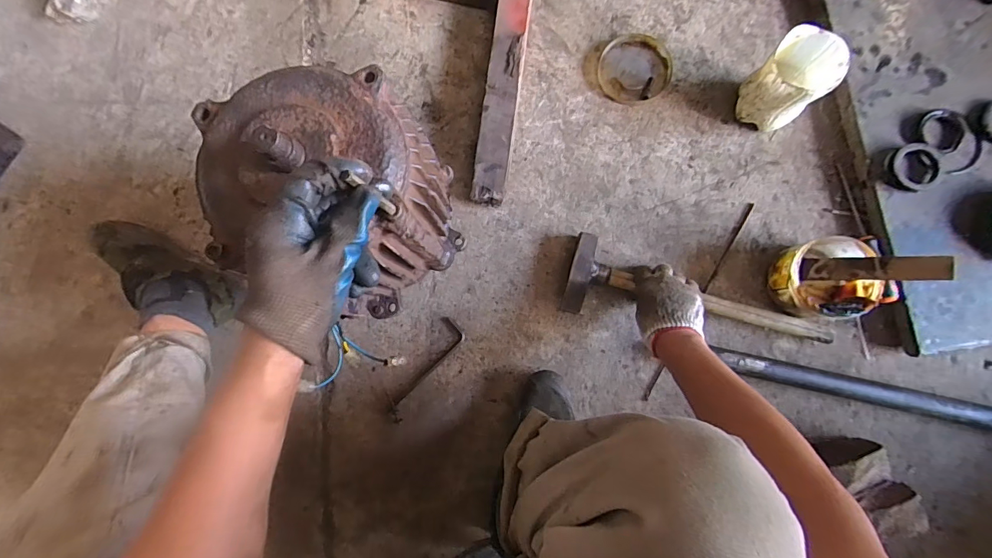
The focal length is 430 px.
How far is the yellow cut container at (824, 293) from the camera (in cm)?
62.3
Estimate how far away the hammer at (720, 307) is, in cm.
64.2
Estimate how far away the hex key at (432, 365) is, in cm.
67.2
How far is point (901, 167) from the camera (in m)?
0.63
